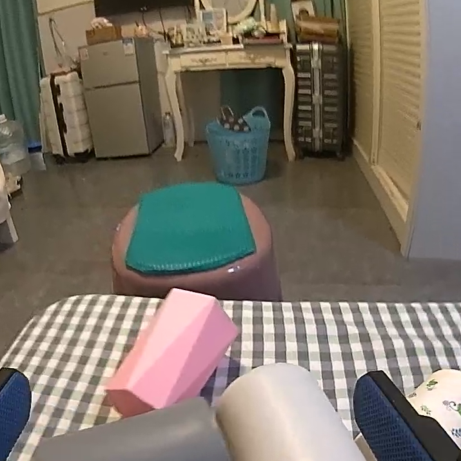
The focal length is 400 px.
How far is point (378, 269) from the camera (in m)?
1.285
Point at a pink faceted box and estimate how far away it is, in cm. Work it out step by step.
Location: (173, 361)
Opposite edges: (138, 336), (207, 381)
Apparent span = √((207 − 138)² + (381 − 336)²) = 82 px
Real span ≈ 5.8 cm
Distance from the camera = focal length × real span ÷ apparent span = 400 × 5.8 ÷ 82 = 28.3 cm
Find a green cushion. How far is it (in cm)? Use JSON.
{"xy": [196, 238], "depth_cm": 59.9}
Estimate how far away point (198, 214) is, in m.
0.668
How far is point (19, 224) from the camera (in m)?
1.883
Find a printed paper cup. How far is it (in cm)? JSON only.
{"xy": [444, 402], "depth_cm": 18.4}
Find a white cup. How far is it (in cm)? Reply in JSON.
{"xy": [296, 457], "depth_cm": 17.0}
